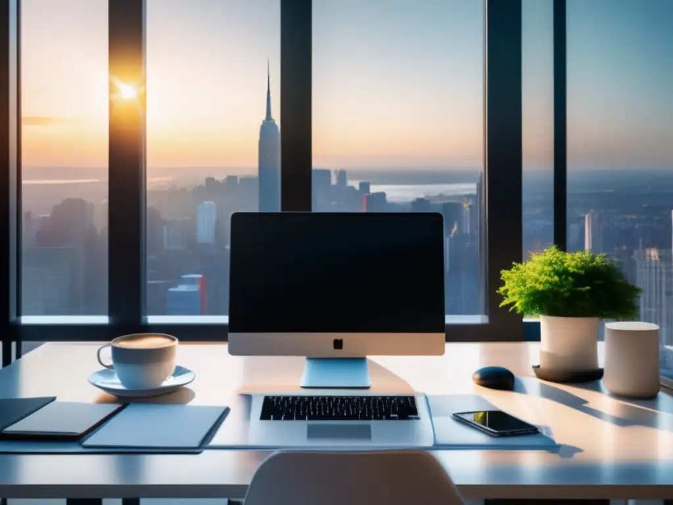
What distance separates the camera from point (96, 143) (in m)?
2.44

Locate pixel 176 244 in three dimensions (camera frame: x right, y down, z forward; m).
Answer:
(-0.61, -0.03, 2.46)

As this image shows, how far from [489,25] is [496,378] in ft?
4.71

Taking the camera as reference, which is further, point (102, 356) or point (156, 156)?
point (156, 156)

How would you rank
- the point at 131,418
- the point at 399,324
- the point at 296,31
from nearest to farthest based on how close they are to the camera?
the point at 131,418, the point at 399,324, the point at 296,31

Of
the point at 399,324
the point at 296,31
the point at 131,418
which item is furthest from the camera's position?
the point at 296,31

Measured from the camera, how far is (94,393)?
4.90 ft

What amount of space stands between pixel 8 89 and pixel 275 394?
168 cm

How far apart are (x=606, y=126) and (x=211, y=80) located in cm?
151

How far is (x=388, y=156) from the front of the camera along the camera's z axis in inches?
96.3

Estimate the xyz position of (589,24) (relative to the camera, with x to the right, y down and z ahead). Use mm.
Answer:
(958, -864, 2432)

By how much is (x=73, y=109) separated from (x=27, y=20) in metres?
0.39

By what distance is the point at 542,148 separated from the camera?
2434 millimetres

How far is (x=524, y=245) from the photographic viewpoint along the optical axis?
2443 millimetres

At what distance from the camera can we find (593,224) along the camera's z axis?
2.43m

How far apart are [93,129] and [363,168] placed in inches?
40.9

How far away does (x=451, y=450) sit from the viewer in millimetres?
1121

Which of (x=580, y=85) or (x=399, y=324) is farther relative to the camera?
(x=580, y=85)

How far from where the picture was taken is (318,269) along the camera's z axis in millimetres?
1655

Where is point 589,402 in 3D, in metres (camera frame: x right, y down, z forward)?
(0.57, 0.33, 1.44)

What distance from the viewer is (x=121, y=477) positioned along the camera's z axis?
994 mm

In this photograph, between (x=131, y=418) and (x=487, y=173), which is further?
(x=487, y=173)

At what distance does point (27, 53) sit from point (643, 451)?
2.45 meters
